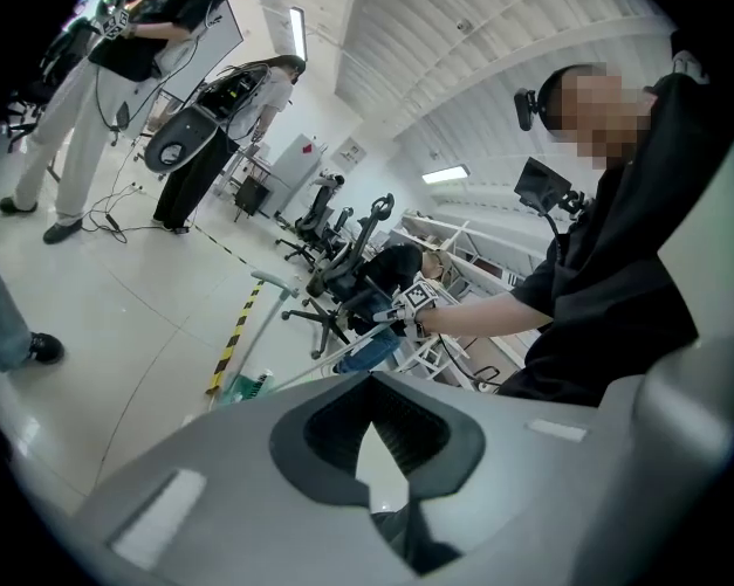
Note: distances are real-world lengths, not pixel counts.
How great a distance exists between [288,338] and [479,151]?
335.2cm

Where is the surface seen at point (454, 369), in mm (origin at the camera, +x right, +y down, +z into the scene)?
(756, 660, 1372)

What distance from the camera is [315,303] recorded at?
1632 millimetres

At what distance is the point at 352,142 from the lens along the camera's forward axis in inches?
113.84

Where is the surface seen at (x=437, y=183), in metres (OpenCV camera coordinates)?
(1.689, -2.640, 3.664)

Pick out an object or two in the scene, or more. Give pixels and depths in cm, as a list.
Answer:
- dustpan (242, 387): 64.8 cm

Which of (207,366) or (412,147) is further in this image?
(412,147)

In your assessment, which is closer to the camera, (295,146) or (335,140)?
(295,146)

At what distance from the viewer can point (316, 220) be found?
6.874 feet

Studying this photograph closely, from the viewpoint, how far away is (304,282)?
2.071 meters

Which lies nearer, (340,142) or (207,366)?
(207,366)

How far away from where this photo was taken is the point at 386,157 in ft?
10.502

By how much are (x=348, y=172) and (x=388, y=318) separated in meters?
3.655

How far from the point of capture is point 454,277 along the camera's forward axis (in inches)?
102.13

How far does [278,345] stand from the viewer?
107.3 cm

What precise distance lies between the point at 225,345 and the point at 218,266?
0.727 m

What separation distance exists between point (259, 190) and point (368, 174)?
216.7 centimetres

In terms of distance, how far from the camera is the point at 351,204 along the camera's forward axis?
3432 millimetres
